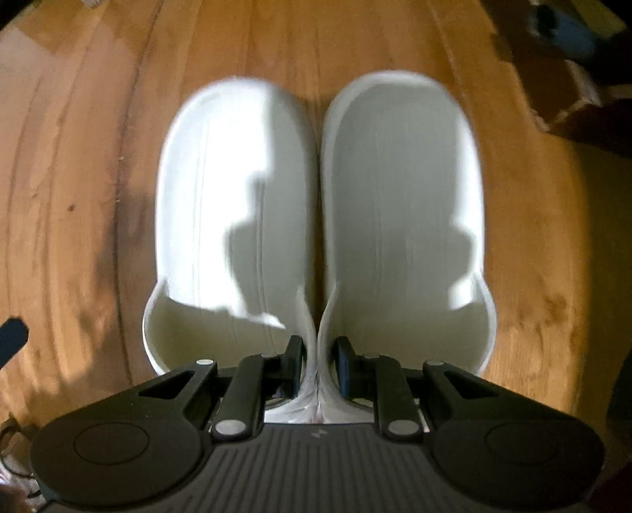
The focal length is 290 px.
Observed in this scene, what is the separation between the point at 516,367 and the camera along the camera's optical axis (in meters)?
0.23

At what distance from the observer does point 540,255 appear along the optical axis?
0.752 ft

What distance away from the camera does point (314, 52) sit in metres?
0.25

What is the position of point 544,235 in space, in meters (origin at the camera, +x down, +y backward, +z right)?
(-0.036, -0.229, 0.223)

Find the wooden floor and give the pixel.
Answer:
[79,197]

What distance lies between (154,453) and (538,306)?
30.8 cm

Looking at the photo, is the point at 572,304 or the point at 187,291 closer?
the point at 187,291

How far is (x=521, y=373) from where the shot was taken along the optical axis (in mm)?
228

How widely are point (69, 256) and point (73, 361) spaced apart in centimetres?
13.7

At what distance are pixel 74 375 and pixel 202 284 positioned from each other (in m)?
0.31

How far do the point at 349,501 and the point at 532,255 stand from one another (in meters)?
0.28

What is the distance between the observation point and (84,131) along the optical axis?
0.899ft

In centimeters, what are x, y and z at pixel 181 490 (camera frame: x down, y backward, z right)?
(3.9, -3.7, -2.4)

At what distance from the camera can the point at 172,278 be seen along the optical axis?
154 mm

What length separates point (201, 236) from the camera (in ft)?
0.50

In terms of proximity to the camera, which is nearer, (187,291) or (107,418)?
(107,418)

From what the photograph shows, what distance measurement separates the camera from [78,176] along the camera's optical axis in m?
0.27
